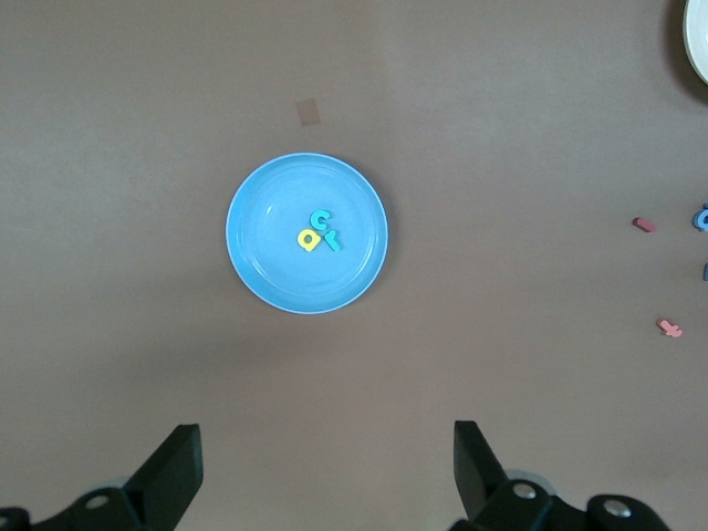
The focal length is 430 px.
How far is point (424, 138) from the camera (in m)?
0.524
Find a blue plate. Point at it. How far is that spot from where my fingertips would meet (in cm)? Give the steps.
Where the fingertips would meet: pixel (330, 432), depth ≈ 16.4 cm
Blue plate: pixel (266, 267), depth ≈ 54.9 cm
Forward = object depth - fingertip depth = 54.9 - 16.4 = 38.5 cm
Right of the fingertips ≈ -10.6 cm
Down from the fingertips ≈ -6.6 cm
Distance = sqrt(forward^2 + right^2 + down^2) = sqrt(38.5^2 + (-10.6)^2 + (-6.6)^2) = 40.5 cm
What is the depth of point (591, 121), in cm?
52.1
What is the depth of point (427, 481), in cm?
62.3
